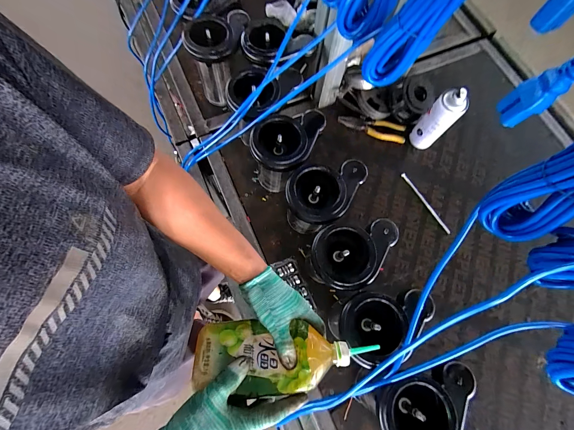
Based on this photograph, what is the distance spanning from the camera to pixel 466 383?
41.9cm

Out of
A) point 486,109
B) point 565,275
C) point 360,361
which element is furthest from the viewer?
point 486,109

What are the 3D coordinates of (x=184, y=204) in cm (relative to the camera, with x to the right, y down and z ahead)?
(-14.9, -1.5, 38.8)

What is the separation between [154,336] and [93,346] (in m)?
0.077

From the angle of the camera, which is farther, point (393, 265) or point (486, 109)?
point (486, 109)

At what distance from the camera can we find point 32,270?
7.89 inches

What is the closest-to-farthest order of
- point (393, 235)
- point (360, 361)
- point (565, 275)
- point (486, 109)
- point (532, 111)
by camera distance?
point (532, 111) → point (565, 275) → point (360, 361) → point (393, 235) → point (486, 109)

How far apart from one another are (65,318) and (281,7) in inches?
33.29

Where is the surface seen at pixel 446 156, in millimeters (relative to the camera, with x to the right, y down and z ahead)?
(450, -166, 753)

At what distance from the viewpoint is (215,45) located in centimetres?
60.5

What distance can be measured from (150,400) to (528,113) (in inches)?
27.57

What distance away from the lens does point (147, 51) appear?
2.622 ft

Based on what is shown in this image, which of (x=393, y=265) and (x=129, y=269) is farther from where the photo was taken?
(x=393, y=265)

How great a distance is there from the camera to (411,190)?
717 millimetres

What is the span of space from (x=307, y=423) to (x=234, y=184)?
22.14 inches

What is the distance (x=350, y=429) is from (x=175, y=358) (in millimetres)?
380

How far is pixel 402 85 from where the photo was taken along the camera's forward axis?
2.374 feet

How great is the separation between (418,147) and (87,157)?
29.74 inches

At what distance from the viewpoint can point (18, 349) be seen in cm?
20.4

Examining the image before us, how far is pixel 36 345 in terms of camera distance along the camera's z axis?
21.9cm

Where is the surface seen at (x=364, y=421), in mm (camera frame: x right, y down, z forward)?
(160, 427, 550)

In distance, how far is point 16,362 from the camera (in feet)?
0.672

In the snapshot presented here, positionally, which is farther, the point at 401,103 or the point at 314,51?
the point at 401,103
